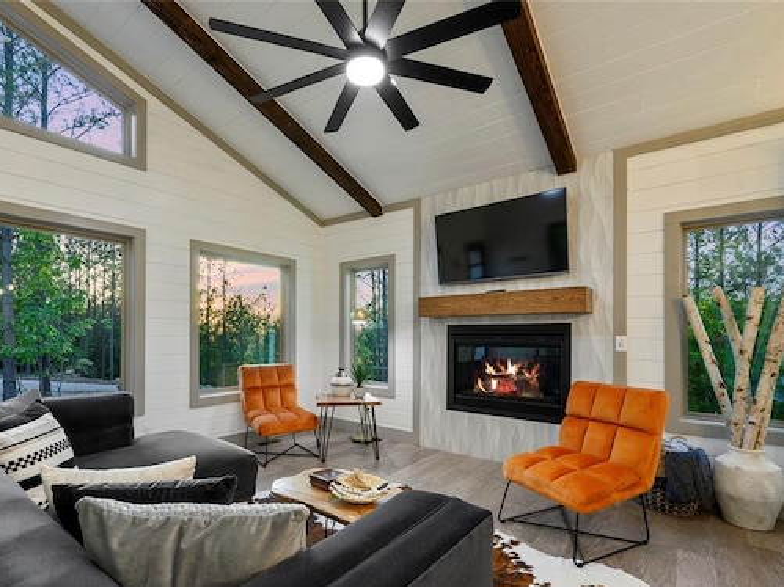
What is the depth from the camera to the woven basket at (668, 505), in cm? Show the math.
Edge pixels: (652, 485), (695, 515)
Real size parallel to the image plane ≈ 36.1 cm
Apparent size = √((695 − 652)² + (515 − 485)²) = 52 px
Focal length ≈ 430 px
Depth = focal length × real size ÷ apparent size = 430 × 36.1 ÷ 52 = 298.5 cm
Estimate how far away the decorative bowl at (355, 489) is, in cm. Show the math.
Edge pixels: (334, 479), (383, 496)
Real size parallel to the image plane ≈ 25.5 cm
Apparent size = √((383 − 334)² + (496 − 479)²) = 52 px
Depth = focal length × real size ÷ apparent size = 430 × 25.5 ÷ 52 = 210.9 cm
